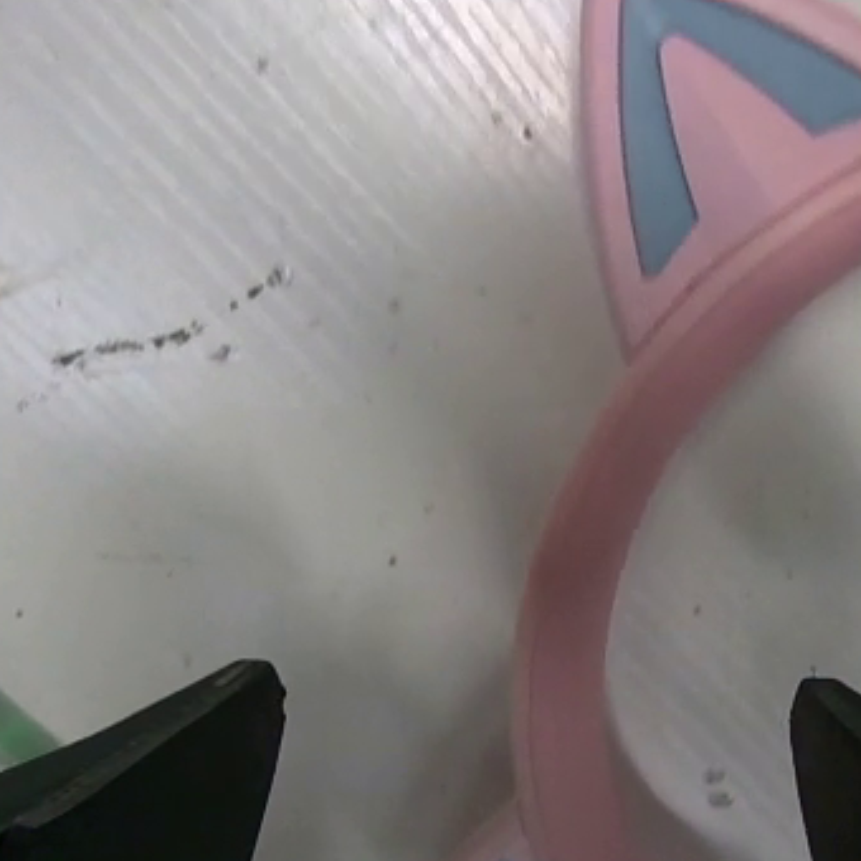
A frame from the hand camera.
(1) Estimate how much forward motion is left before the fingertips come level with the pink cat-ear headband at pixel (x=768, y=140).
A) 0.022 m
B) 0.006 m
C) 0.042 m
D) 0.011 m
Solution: C
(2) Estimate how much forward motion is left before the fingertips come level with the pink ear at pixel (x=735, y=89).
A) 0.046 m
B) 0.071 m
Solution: A
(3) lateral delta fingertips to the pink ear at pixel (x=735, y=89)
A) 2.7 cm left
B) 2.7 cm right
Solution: B
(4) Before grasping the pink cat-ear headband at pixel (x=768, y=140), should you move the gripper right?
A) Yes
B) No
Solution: A
